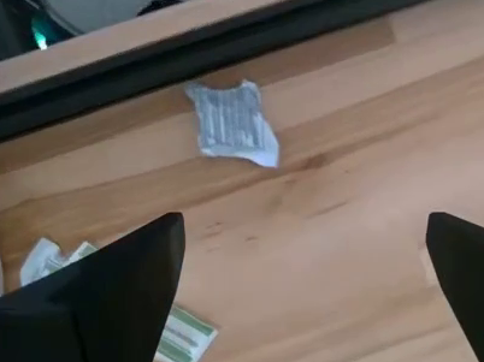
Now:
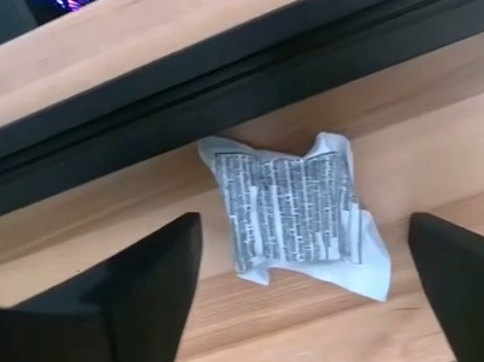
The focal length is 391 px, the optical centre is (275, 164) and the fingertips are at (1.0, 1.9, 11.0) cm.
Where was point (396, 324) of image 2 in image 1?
[284, 190]
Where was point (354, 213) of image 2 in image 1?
[260, 120]
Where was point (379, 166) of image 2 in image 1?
[274, 99]
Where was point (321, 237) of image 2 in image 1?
[244, 133]
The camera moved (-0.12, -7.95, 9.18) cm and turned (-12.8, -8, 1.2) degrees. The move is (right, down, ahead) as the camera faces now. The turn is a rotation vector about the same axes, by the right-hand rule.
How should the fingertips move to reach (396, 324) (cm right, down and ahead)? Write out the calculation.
Match in image 1: (284, 190)
Lens distortion: small
Without the rotation = (284, 190) rotated by (12.8, 8, -1.2) degrees = (339, 101)
Parallax in y = 101 − 324 = -223 px
Pixels from centre = 101 − 164 = -63 px
Depth = (focal length × move down − pixels from centre × move ahead) / parallax = (391 × (-7.95) − (-63) × 9.18) / (-223) = (-3108.45 − (-578.34)) / (-223) = -2530.11 / (-223) = 11.3 cm
Right of the camera = (x − centre x) × depth / focal length = (396 − 275) × 11.3 / 391 = 3.5 cm
Down from the camera = (y − centre y) × depth / focal length = (324 − 164) × 11.3 / 391 = 4.6 cm
Offset = (right, down, depth) − fingertips = (3.5, 4.6, 11.3) − (1.0, 1.9, 11.0) = (2.5, 2.7, 0.3) cm
Between the fingers? no
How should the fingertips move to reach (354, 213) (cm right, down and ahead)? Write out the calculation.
Match in image 1: (260, 120)
Lens distortion: small
Without the rotation = (260, 120) rotated by (12.8, 8, -1.2) degrees = (314, 27)
Parallax in y = 27 − 213 = -186 px
Pixels from centre = 27 − 164 = -137 px
Depth = (focal length × move down − pixels from centre × move ahead) / parallax = (391 × (-7.95) − (-137) × 9.18) / (-186) = (-3108.45 − (-1257.66)) / (-186) = -1850.79 / (-186) = 10.0 cm
Right of the camera = (x − centre x) × depth / focal length = (354 − 275) × 10.0 / 391 = 2.0 cm
Down from the camera = (y − centre y) × depth / focal length = (213 − 164) × 10.0 / 391 = 1.3 cm
Offset = (right, down, depth) − fingertips = (2.0, 1.3, 10.0) − (1.0, 1.9, 11.0) = (1.0, -0.6, -1.0) cm
Between the fingers? yes
